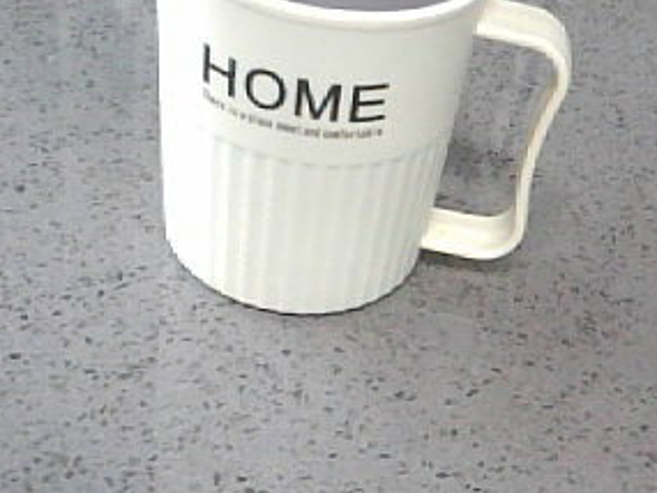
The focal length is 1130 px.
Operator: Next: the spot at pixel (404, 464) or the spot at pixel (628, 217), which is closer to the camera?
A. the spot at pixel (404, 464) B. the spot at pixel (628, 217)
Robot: A. the spot at pixel (404, 464)
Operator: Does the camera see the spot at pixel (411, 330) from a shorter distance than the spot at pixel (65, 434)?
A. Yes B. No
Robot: B. No
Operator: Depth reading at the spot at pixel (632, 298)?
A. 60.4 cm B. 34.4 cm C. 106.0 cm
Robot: B. 34.4 cm
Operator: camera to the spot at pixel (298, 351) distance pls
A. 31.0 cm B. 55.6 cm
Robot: A. 31.0 cm
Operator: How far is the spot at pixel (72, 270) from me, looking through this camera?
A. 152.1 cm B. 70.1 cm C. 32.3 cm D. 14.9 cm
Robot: C. 32.3 cm
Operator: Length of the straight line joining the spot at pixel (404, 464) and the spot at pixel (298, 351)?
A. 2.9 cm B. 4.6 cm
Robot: B. 4.6 cm
